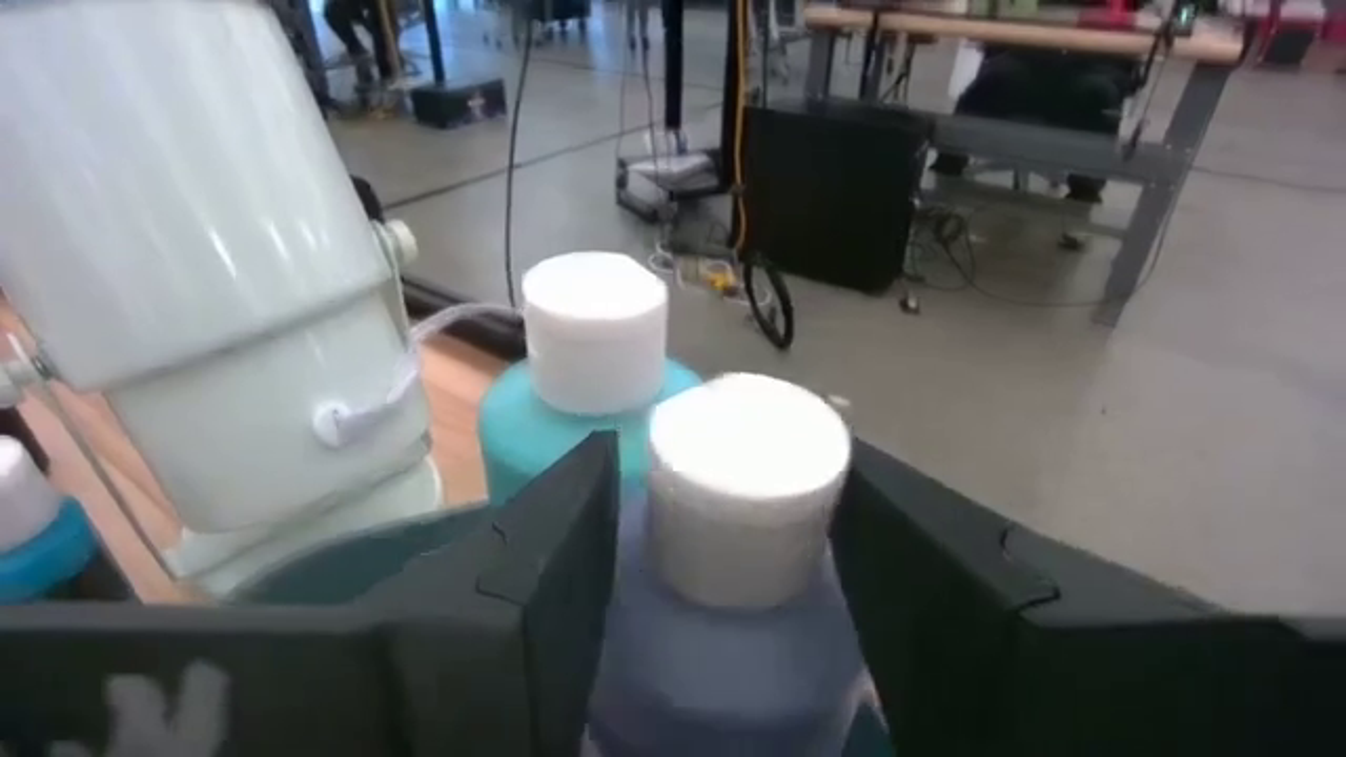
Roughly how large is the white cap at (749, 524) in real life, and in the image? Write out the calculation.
Real span ~ 3.3 cm
Endpoints: (749, 375), (749, 606)
Span in pixels = 606 - 375 = 231 px
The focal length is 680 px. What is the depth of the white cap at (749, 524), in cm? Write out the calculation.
Depth = focal length * real span / span in pixels = 680 * 3.3 / 231 = 9.7 cm
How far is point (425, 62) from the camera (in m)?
4.510
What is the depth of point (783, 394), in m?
0.101
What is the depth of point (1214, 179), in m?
3.528
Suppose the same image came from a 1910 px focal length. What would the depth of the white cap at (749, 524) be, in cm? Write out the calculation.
Depth = focal length * real span / span in pixels = 1910 * 3.3 / 231 = 27.3 cm
